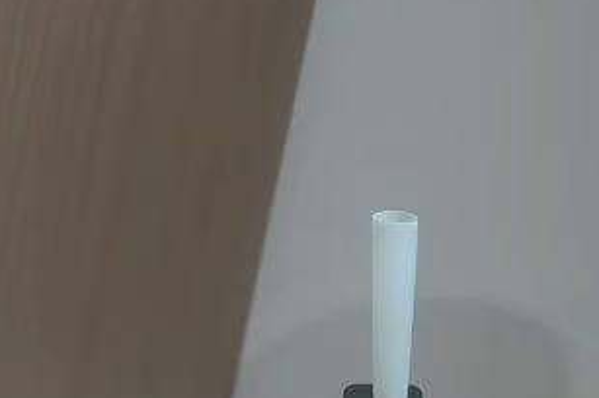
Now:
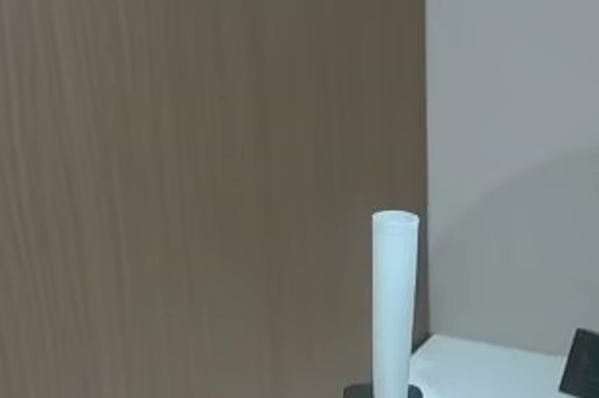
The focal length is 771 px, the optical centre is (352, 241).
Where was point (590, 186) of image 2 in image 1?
hidden
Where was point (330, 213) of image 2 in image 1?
[155, 312]
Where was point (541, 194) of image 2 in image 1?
[354, 336]
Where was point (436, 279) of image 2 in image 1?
out of view
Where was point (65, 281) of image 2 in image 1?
out of view
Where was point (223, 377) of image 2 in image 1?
out of view
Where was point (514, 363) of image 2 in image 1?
out of view
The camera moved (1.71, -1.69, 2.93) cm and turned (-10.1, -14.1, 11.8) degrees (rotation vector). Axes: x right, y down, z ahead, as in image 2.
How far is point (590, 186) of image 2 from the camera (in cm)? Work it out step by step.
Same point in image 1: hidden, so can't triangulate
Depth by eye: about 71.0 cm
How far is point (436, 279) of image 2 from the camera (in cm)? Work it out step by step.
Same point in image 1: out of view, so can't triangulate
Depth by eye: about 82.6 cm
